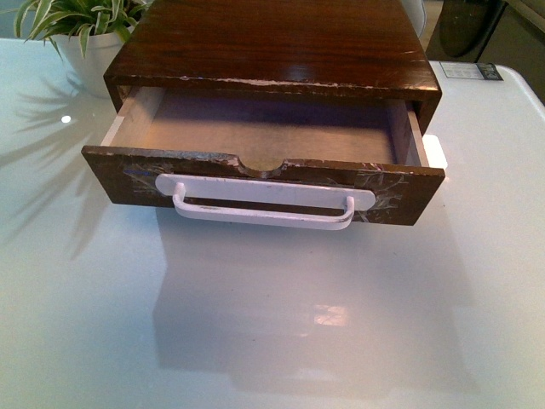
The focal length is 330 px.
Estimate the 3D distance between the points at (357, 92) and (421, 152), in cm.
9.0
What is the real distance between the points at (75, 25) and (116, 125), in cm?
34.0
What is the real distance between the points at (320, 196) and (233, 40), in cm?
22.7
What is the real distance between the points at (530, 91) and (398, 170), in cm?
68.9
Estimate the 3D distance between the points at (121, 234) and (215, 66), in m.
0.281
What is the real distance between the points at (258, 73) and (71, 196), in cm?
37.5
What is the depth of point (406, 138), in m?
0.367
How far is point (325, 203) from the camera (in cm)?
32.9
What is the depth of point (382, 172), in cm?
29.7
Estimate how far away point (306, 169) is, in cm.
30.2
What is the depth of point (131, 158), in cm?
30.8
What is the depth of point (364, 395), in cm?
36.6
